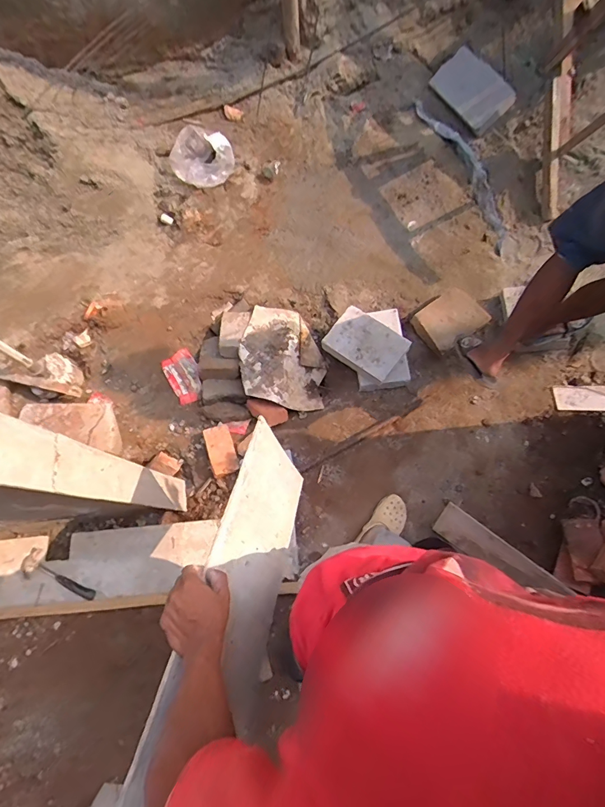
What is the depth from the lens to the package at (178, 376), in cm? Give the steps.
Edges: (172, 355), (197, 401)
True span across the line of sight ≈ 22.2 cm
Span in the image = √((197 - 172)² + (401 - 355)²) = 52 px
Focal length ≈ 400 px
Distance from the camera = focal length × true span / span in the image = 400 × 22.2 / 52 = 170.8 cm
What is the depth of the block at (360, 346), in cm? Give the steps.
Edges: (341, 315), (400, 362)
True span across the line of sight ≈ 29.9 cm
Span in the image = √((400 - 341)² + (362 - 315)²) = 75 px
Distance from the camera = focal length × true span / span in the image = 400 × 29.9 / 75 = 159.5 cm
